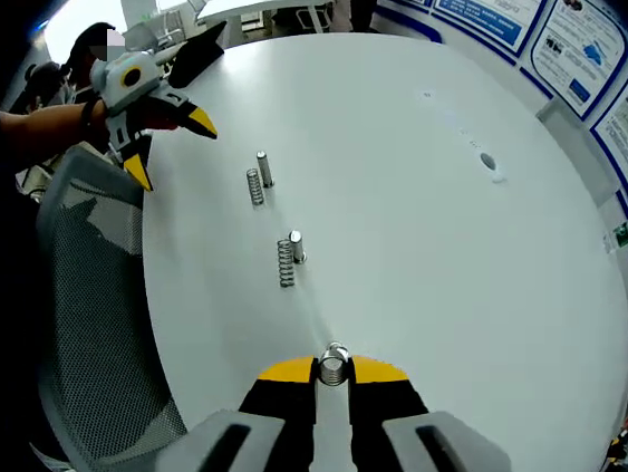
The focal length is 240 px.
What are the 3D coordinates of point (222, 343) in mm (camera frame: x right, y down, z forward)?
(-99, 112, 218)

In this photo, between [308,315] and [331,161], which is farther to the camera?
[331,161]

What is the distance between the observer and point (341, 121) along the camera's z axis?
1.173 ft

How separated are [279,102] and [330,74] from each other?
15.9 cm

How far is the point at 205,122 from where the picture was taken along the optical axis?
22.7 centimetres

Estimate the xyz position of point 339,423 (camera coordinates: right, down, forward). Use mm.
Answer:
(22, 190, 182)

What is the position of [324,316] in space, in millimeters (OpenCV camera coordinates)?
(10, 82, 232)

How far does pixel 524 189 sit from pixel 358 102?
14.61 inches

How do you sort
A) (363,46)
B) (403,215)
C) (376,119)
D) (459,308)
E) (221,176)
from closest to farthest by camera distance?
1. (459,308)
2. (403,215)
3. (221,176)
4. (376,119)
5. (363,46)

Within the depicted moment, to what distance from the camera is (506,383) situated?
0.599 ft

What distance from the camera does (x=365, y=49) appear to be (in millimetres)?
522

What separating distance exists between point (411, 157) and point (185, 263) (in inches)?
13.69

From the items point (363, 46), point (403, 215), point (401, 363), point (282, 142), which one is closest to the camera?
point (401, 363)

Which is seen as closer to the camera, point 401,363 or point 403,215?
point 401,363

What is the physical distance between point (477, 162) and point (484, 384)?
14.24 inches

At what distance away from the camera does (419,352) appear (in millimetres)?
213

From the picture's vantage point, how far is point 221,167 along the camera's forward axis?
0.315 metres

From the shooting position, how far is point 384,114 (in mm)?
371

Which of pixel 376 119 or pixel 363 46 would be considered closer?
pixel 376 119

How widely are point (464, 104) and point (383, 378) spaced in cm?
61.6

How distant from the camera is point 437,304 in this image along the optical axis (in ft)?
0.770

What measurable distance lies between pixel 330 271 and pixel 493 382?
258mm

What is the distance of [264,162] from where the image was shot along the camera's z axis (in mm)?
257
